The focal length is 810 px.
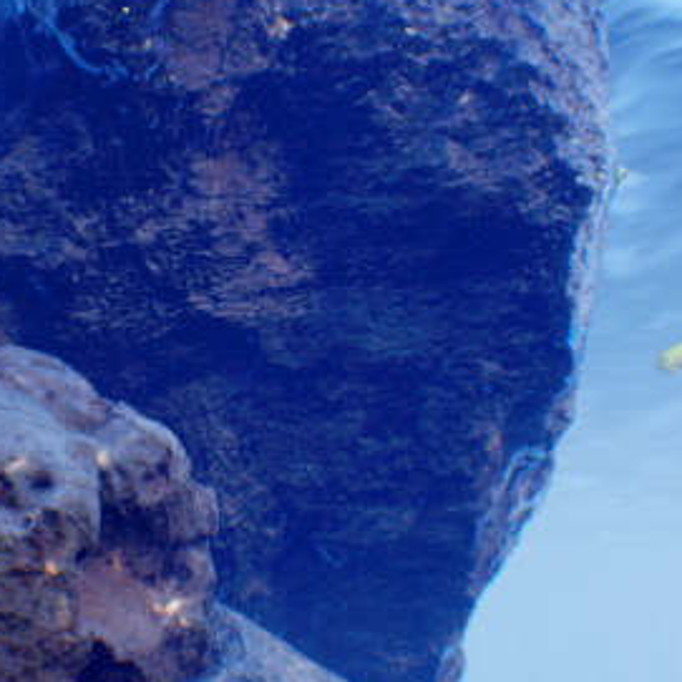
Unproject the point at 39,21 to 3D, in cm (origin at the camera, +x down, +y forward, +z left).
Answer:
(-188, 441, 178)

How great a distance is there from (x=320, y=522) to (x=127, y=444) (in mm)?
2359

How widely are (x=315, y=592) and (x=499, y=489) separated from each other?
5.44 ft

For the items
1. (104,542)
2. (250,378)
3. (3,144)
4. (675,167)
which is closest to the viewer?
(104,542)

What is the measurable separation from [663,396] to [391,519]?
81.4 feet

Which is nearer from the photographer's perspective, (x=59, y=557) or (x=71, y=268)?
(x=59, y=557)

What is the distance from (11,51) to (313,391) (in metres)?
3.03

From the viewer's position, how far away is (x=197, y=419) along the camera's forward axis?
567cm

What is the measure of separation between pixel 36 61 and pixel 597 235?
12.8ft

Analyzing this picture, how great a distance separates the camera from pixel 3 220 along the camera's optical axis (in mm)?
4583

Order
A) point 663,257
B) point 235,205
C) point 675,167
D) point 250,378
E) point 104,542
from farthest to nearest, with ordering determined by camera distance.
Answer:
point 663,257, point 675,167, point 250,378, point 235,205, point 104,542

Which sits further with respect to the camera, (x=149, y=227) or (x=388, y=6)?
(x=388, y=6)

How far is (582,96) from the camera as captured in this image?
5824 millimetres

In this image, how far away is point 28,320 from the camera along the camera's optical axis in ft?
15.7

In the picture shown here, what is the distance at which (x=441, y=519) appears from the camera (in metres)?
6.18

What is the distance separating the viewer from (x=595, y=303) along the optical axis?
71.0 feet

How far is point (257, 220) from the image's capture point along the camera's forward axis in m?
5.36

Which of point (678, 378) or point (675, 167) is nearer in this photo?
point (675, 167)

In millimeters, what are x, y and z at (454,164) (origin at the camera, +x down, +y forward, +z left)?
(-1176, 5410, -713)

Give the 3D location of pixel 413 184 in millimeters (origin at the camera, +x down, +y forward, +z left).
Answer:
(-1057, 5455, -456)

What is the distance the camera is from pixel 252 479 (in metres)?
5.82

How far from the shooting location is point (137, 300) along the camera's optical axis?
16.5ft

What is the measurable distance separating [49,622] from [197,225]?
2.78 metres
